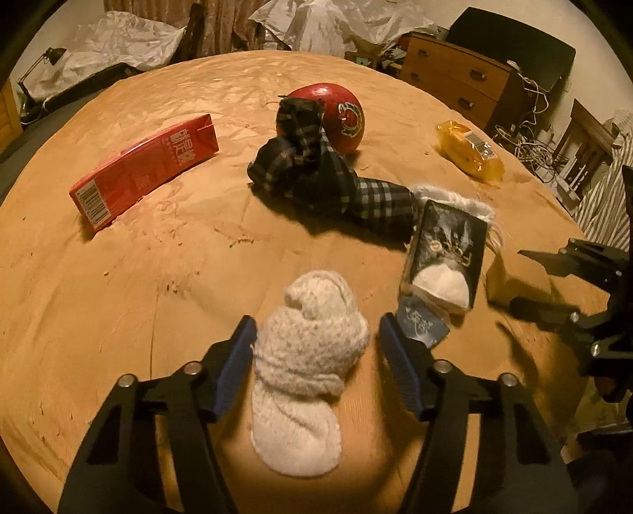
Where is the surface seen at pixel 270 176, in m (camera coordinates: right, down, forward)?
(-0.029, -0.050, 0.134)

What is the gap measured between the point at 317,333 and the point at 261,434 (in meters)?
0.050

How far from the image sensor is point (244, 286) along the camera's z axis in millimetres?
116

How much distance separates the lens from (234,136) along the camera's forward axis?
20.7cm

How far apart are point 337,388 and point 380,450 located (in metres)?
0.036

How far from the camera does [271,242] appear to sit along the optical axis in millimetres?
134

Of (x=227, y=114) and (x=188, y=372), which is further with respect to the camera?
(x=227, y=114)

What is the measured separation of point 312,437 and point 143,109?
491mm

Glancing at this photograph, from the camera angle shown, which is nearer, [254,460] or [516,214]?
[254,460]

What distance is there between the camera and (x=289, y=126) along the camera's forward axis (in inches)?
5.15

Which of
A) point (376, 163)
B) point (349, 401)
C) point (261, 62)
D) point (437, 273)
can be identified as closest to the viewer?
point (349, 401)

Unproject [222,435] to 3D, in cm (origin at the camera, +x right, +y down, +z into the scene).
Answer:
(-4.1, 7.3, 7.6)

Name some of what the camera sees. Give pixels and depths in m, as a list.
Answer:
- white sock (307, 363): 0.088 m

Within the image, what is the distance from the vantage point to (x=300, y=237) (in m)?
0.140

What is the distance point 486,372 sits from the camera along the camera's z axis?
4.07 inches

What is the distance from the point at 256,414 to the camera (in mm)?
83

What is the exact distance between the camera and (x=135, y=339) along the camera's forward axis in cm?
8.7

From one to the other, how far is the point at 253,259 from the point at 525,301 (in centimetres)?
18.6
